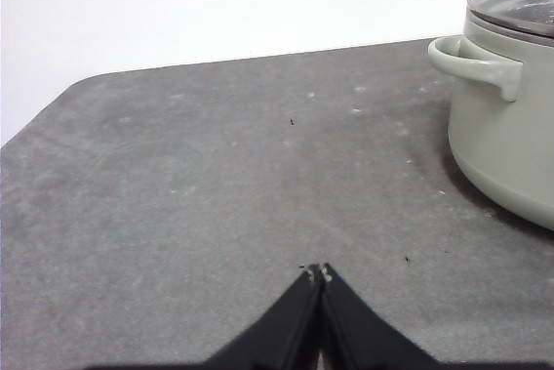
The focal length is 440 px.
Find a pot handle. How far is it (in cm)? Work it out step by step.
Pixel: (493, 68)
Edge pixels: (429, 43), (519, 84)
Apparent size = sqrt((519 - 429)**2 + (84 - 43)**2) = 99 px
Real size ~ 6.4 cm
Depth = focal length * real size / apparent size = 440 * 6.4 / 99 = 28.4 cm
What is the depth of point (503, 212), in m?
0.338
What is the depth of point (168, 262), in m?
0.326
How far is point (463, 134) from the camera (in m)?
0.335
